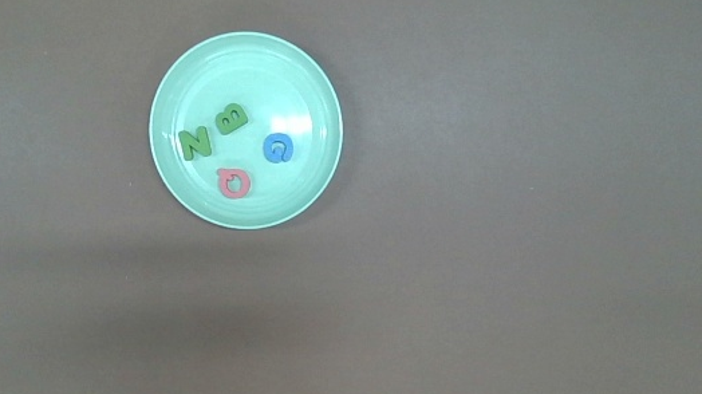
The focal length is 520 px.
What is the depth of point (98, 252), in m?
0.58
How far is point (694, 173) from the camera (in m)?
0.54
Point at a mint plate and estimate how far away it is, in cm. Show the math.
Location: (249, 70)
Opposite edges: (245, 32), (245, 228)
Apparent size = 228 - 32 = 196 px
True size ~ 19.8 cm
Distance from the camera = focal length * true size / apparent size = 520 * 19.8 / 196 = 52.5 cm
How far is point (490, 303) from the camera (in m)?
0.57
